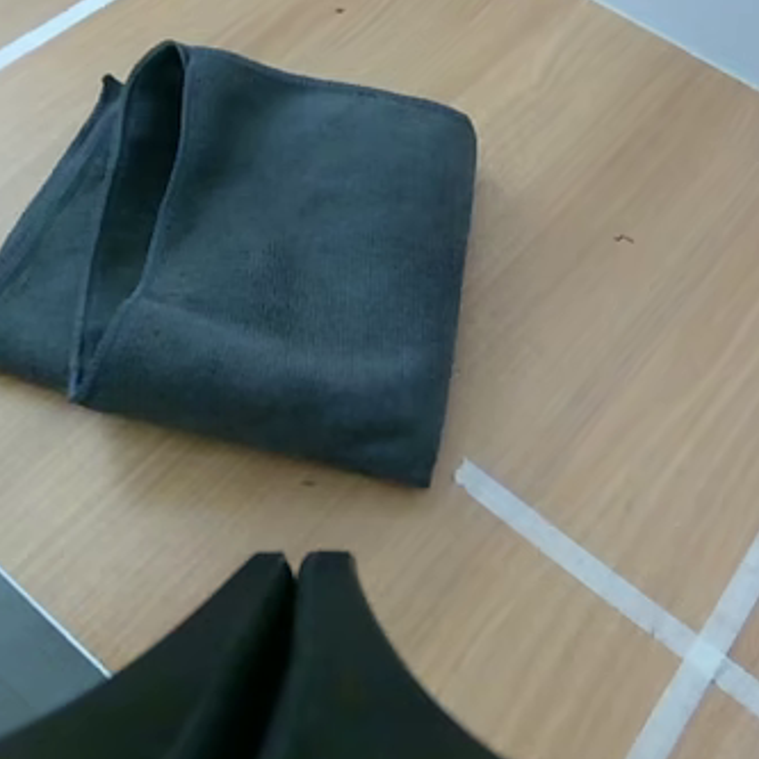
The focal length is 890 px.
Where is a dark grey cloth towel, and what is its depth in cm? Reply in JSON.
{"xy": [235, 263], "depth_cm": 36.5}
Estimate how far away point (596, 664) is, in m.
0.328
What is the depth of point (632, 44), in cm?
51.3
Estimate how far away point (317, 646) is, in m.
0.086
